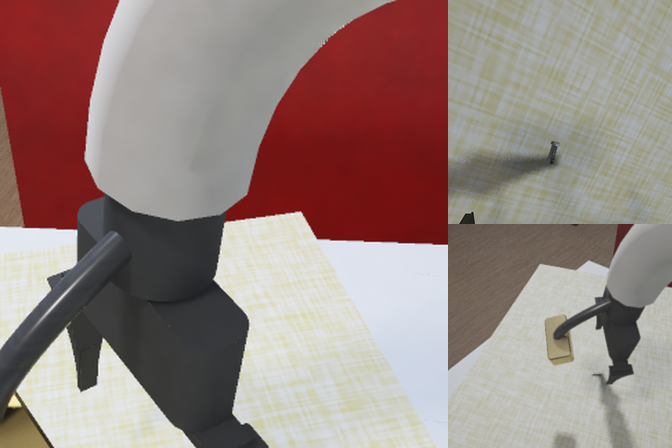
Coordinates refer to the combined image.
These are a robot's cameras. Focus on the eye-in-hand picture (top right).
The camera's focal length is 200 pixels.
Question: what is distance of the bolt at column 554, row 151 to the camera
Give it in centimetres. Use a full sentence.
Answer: Relative to the camera, the bolt at column 554, row 151 sits at a depth of 15.8 centimetres.

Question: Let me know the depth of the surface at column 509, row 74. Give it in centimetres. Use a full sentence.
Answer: The distance between the lens and the surface at column 509, row 74 is 13.8 centimetres.

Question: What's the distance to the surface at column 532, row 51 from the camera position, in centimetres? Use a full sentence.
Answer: The range from the camera to the surface at column 532, row 51 is 13.8 centimetres.

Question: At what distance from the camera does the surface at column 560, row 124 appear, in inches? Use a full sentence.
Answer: The surface at column 560, row 124 has a depth from the camera of 6.2 inches.

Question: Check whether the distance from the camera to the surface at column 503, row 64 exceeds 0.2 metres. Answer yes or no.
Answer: no

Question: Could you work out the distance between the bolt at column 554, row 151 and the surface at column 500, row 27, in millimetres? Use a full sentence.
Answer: Measured in 3D, the distance from the bolt at column 554, row 151 to the surface at column 500, row 27 is 96 millimetres.

